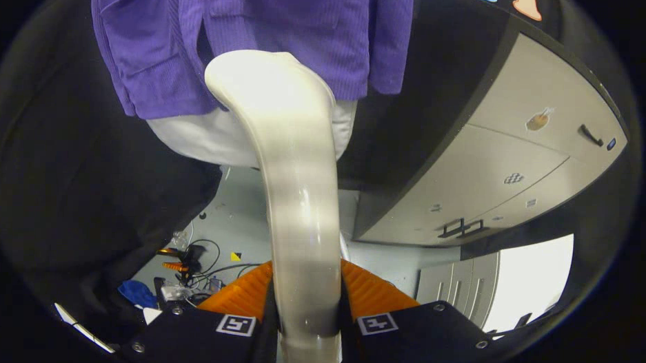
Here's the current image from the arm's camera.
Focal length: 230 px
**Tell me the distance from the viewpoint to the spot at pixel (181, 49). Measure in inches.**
5.8in.

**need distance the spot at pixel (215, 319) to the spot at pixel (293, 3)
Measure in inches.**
8.5in.

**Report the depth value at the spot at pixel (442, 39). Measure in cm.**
20.4cm.

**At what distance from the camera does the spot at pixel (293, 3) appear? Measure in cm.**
11.3cm.

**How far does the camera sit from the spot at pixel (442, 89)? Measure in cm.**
23.8cm.

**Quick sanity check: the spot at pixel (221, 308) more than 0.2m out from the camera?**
No.

